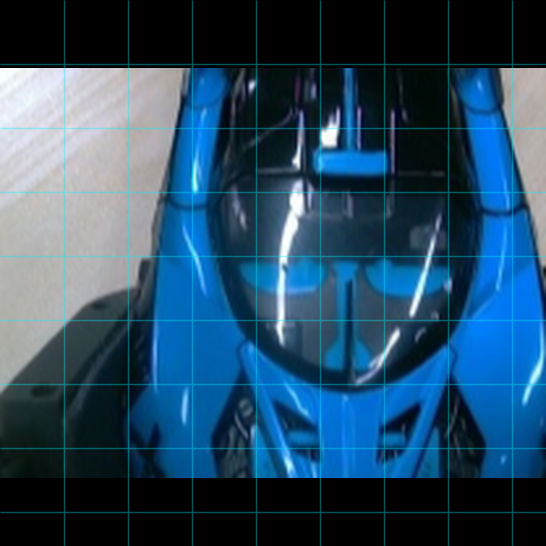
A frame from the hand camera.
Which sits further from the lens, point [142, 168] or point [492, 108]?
point [142, 168]
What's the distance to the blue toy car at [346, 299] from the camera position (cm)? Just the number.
7.7
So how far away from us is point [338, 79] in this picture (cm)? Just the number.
8.6
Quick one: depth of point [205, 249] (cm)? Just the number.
8.3
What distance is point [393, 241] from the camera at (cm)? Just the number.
7.9
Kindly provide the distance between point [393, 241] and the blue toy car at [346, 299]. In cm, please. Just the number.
1.1
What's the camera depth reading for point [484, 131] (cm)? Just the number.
8.7
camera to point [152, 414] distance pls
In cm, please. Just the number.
7.6
